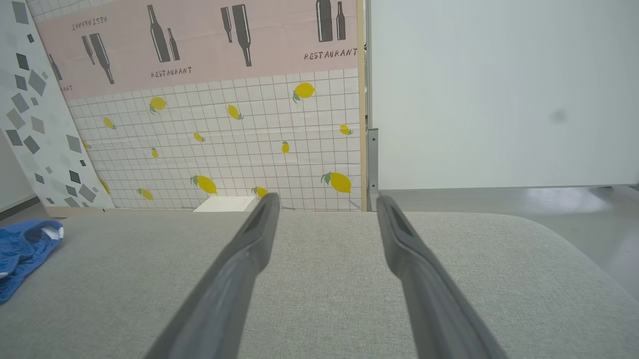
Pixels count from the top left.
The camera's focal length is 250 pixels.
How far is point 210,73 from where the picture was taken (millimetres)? Approximately 895 millimetres
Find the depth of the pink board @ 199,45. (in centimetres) Approximately 86.0 centimetres
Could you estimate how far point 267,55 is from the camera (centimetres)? Approximately 84.1 centimetres
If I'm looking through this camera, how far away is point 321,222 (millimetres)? Approximately 455 millimetres
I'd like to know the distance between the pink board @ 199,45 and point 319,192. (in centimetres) Approximately 69.3 centimetres
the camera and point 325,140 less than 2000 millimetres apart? Yes
